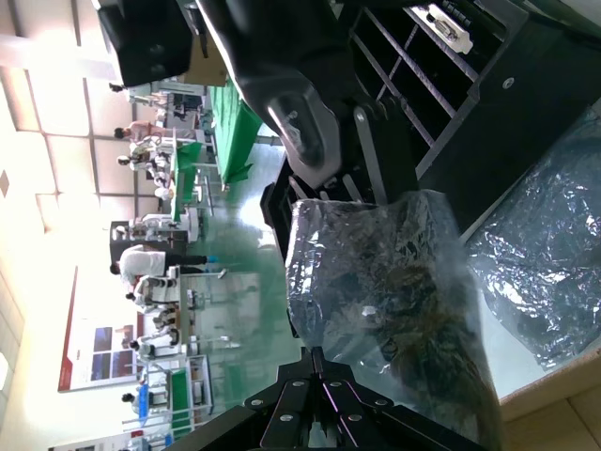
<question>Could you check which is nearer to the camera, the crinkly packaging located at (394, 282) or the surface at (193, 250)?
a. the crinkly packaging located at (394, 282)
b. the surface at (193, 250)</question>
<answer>a. the crinkly packaging located at (394, 282)</answer>
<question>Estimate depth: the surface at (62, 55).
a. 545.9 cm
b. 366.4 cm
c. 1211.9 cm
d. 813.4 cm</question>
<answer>a. 545.9 cm</answer>
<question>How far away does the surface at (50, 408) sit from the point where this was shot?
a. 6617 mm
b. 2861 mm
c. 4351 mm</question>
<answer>a. 6617 mm</answer>
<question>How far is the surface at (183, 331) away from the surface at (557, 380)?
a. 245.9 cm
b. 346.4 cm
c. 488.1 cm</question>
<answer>c. 488.1 cm</answer>
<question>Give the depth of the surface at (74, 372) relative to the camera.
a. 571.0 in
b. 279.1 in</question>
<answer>b. 279.1 in</answer>
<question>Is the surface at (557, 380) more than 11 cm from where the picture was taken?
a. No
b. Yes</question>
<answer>b. Yes</answer>
